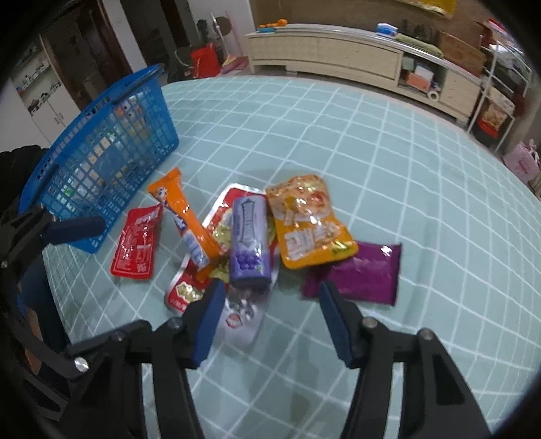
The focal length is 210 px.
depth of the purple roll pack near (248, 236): 15.2 centimetres
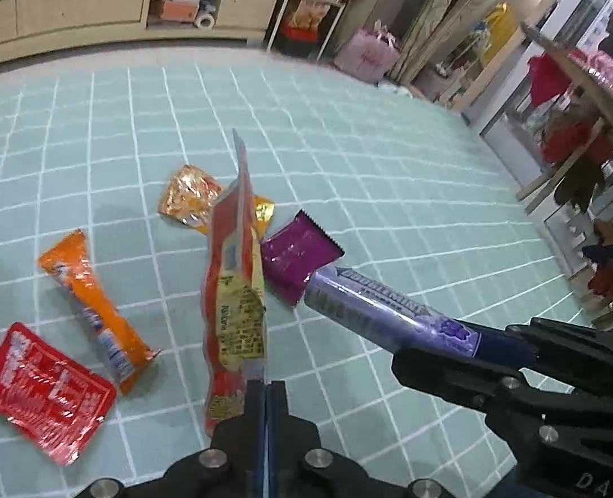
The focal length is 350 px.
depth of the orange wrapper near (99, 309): 14.9 centimetres
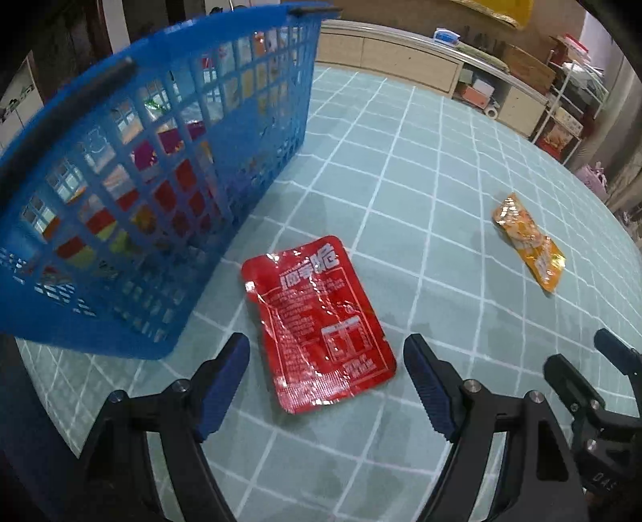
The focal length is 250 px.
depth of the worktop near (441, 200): 19.3 centimetres
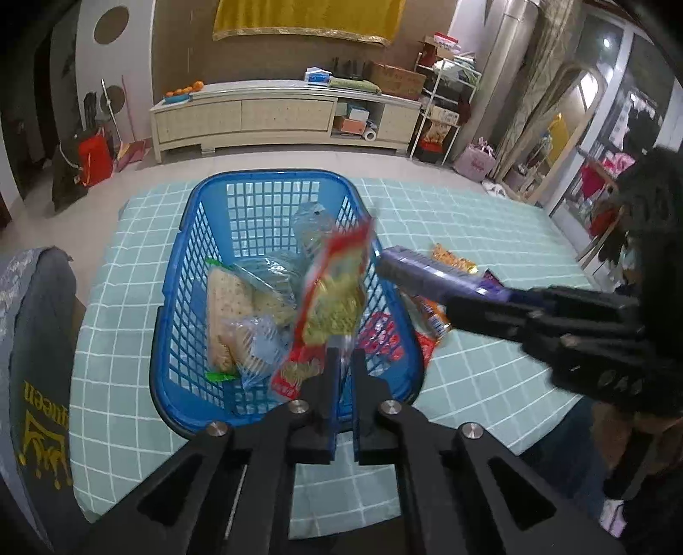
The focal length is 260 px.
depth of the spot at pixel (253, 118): 116.2 centimetres
